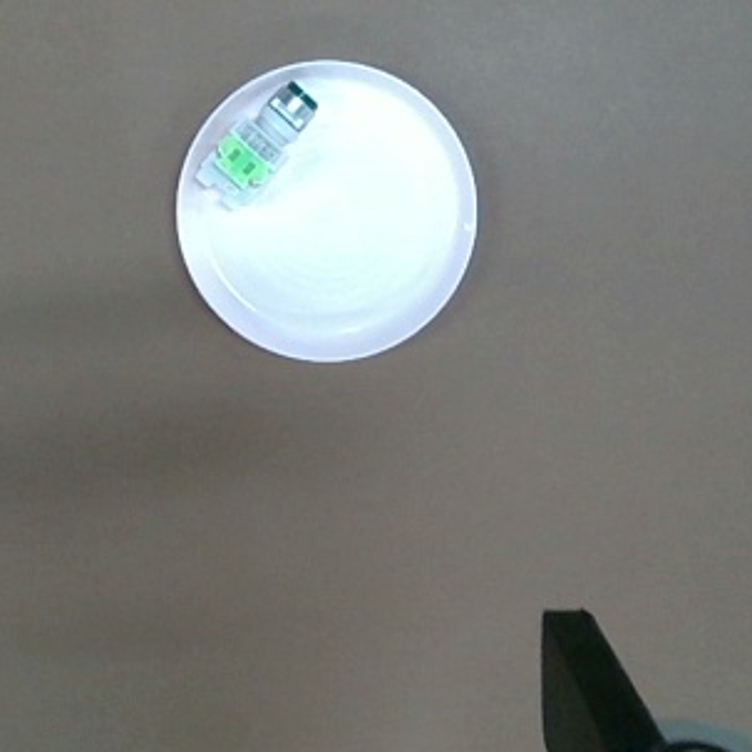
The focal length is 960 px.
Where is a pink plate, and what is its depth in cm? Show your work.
Location: (358, 264)
Edges: (219, 105), (433, 319)
Size in the image = √((433 - 219)² + (319 - 105)²) = 303 px
Real size ≈ 18.6 cm
Distance from the camera = focal length · real size / size in the image = 960 · 18.6 / 303 = 58.9 cm
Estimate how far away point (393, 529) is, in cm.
63.2
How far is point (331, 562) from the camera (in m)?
0.64
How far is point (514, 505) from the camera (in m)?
0.63
